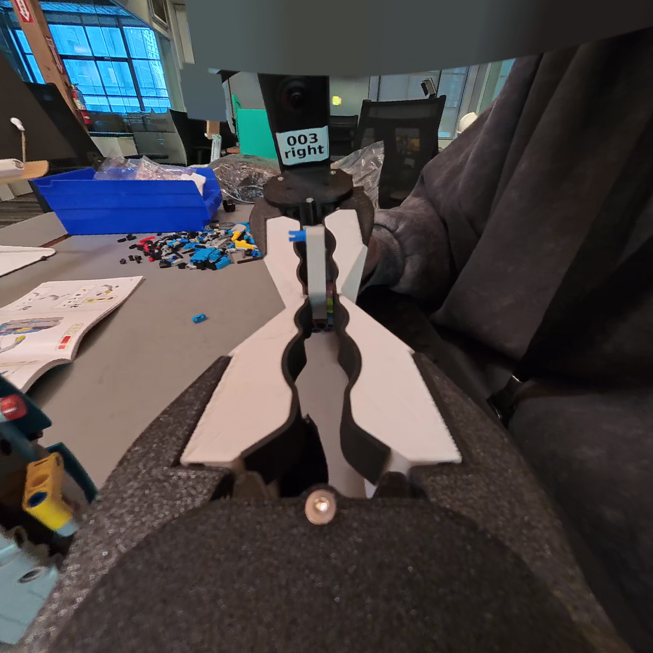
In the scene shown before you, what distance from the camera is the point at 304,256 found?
0.662ft

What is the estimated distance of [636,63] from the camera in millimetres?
148

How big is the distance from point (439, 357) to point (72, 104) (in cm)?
498.7

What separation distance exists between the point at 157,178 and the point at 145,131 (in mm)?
5964

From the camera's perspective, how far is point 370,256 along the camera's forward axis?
0.955 ft

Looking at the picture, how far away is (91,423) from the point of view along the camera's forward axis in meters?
0.213

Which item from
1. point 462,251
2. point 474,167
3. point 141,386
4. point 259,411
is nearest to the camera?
point 259,411

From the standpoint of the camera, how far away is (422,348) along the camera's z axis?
10.41 inches

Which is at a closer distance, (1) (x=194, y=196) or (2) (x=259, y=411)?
(2) (x=259, y=411)

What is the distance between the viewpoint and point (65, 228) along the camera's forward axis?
0.561 metres

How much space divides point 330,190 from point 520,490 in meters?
0.215

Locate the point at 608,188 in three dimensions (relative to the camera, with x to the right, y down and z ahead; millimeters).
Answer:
(161, -79, 160)

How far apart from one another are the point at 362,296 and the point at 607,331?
0.224 meters

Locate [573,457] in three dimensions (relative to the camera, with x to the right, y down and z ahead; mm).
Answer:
(138, 73, 158)

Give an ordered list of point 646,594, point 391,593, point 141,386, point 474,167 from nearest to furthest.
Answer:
point 391,593, point 646,594, point 141,386, point 474,167

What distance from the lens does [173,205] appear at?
559mm

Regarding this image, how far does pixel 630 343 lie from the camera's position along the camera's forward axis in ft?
0.483

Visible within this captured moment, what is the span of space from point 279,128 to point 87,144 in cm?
197.1

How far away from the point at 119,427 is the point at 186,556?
0.214 meters

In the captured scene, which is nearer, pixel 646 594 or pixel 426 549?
pixel 426 549

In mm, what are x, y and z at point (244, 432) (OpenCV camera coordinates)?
(-20, 26, 69)

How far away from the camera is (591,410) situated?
166mm
